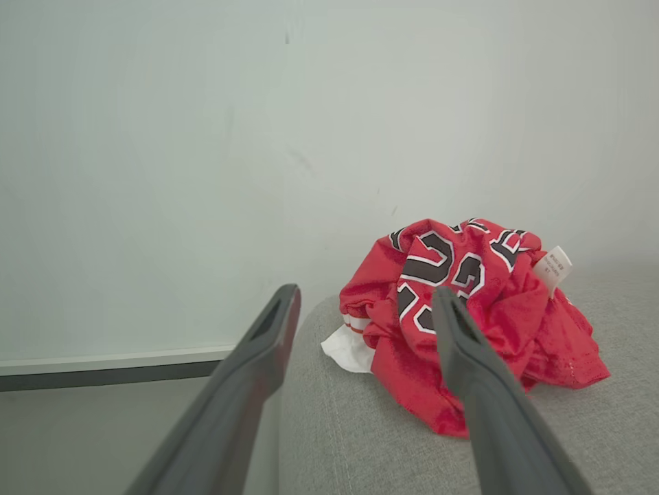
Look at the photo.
What's the depth to the point at (407,75) in cm? No need to be exact. Just the number. Answer: 51
Is a numbered jersey in the frame? Answer: Yes
Which of the two, the point at (585,348) or the point at (440,300), is further from the camera? Answer: point at (585,348)
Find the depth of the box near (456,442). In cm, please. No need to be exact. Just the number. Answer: No box in view
